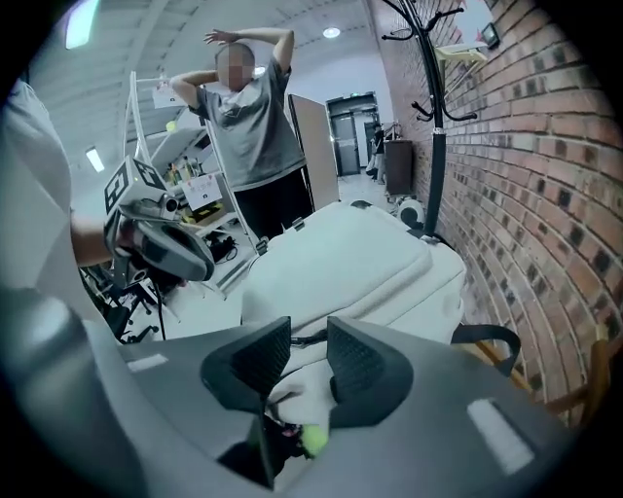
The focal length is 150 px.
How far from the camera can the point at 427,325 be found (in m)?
0.091

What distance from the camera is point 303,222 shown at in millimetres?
376

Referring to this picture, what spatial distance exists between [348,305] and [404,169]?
2.619 metres

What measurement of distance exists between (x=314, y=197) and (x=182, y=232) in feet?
6.804

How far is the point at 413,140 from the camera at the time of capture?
5.661 ft

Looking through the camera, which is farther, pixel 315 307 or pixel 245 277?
pixel 245 277

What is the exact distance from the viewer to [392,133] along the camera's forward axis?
2.868 meters

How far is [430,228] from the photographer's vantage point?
514mm

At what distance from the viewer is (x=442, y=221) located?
974 millimetres

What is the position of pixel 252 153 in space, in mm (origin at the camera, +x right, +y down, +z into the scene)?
(-263, -419, 568)

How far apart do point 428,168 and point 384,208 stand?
99.5 centimetres

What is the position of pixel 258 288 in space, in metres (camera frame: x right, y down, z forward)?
(-0.094, 0.075, 0.247)

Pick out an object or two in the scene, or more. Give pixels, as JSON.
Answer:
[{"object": "small yellow-green charm", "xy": [314, 440]}]

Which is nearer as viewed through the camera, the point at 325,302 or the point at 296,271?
the point at 325,302

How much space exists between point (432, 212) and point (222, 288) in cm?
155.8

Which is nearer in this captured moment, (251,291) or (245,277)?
(251,291)

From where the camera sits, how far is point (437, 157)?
368 millimetres

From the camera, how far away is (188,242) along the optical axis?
0.163 meters
